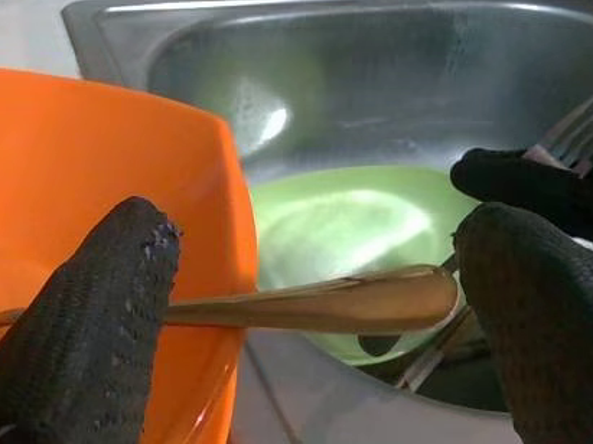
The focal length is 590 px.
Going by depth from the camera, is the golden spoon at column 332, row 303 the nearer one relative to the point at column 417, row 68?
Yep.
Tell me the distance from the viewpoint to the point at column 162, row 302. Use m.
Around 0.093 m.
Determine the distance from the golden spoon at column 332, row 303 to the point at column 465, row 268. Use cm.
Around 4.5 cm.
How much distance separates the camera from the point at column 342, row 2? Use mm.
Close to 482 mm.
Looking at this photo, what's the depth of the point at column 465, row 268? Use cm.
I'd say 10.2 cm.
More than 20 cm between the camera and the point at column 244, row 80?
Yep.
